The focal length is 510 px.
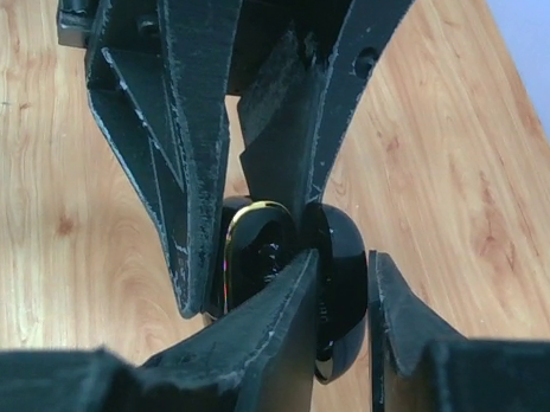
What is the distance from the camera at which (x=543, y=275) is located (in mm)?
555

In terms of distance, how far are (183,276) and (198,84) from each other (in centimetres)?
5.5

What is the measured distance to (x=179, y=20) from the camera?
0.376 feet

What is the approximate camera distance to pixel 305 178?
0.147 metres

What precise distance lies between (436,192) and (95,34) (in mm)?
487

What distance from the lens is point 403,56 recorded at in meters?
0.656

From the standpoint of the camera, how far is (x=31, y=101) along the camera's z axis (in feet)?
1.738

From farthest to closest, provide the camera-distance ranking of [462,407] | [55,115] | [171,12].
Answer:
[55,115], [171,12], [462,407]

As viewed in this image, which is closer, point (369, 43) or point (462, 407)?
point (462, 407)

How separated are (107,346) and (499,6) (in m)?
0.682

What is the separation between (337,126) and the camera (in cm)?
14.5

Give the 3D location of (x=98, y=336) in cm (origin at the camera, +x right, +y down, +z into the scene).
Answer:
(-14.3, 10.9, 45.0)

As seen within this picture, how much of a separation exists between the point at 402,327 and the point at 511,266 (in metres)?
0.531

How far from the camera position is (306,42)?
0.146m

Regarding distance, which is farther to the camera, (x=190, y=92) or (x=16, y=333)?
(x=16, y=333)

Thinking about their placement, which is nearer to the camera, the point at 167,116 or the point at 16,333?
the point at 167,116

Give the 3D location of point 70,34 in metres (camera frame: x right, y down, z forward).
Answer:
(-0.060, -0.051, 0.162)

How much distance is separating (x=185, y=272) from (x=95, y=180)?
1.279 ft

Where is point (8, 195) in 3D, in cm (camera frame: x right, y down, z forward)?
(-22.9, -0.9, 48.7)

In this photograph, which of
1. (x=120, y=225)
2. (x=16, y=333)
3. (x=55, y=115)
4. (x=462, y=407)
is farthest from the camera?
(x=55, y=115)

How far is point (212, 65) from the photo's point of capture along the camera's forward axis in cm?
12.3

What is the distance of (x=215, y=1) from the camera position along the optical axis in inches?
4.53

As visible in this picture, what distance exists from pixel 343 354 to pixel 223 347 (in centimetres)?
6.3
